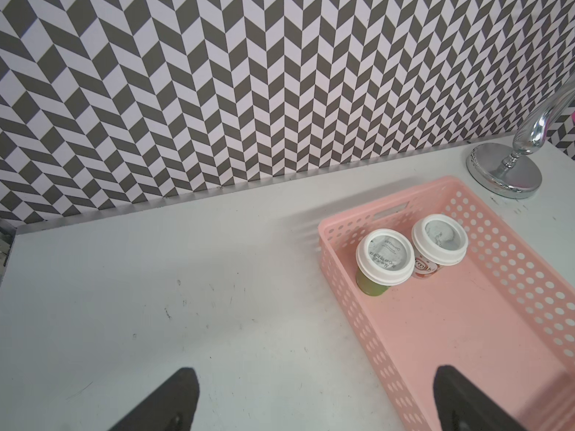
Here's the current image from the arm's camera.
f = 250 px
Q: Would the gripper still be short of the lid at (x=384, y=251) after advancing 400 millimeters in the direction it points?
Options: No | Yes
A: No
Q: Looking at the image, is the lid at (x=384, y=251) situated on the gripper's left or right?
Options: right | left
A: right
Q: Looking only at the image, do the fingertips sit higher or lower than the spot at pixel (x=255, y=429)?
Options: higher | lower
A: higher
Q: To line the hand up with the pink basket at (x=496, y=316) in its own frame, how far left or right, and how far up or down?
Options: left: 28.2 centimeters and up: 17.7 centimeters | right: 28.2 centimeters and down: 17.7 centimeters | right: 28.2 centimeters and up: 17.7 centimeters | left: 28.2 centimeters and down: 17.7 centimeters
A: right: 28.2 centimeters and down: 17.7 centimeters
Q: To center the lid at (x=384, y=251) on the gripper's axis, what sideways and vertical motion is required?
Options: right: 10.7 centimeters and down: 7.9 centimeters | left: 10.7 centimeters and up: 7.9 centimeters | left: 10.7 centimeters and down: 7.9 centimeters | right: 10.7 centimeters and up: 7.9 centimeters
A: right: 10.7 centimeters and down: 7.9 centimeters
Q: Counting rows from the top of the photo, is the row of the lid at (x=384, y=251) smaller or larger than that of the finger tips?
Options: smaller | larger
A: smaller
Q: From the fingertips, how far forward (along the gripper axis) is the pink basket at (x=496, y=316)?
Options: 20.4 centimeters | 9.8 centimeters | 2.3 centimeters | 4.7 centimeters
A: 20.4 centimeters
